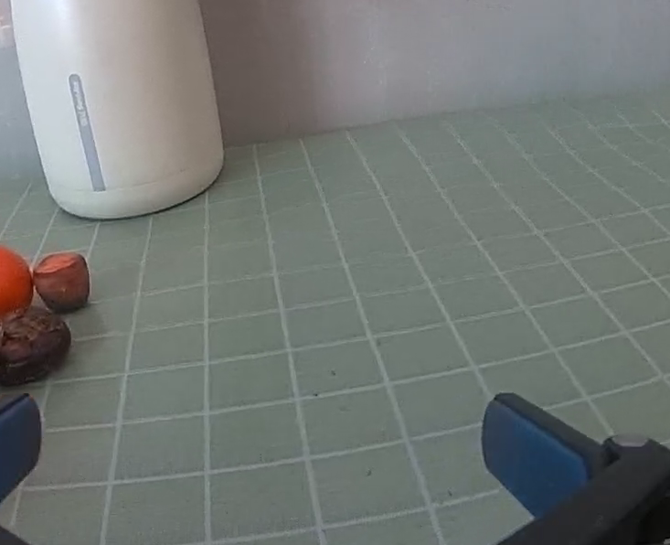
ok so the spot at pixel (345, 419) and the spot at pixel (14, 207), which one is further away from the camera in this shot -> The spot at pixel (14, 207)
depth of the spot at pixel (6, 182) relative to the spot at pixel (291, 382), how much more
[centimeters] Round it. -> 26 centimetres
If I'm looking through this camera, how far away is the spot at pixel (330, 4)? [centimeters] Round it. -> 50 centimetres
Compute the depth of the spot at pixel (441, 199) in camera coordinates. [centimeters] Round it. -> 40 centimetres
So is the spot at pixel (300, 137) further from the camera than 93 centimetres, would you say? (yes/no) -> No
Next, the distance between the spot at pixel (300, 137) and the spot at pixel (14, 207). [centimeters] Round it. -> 22 centimetres
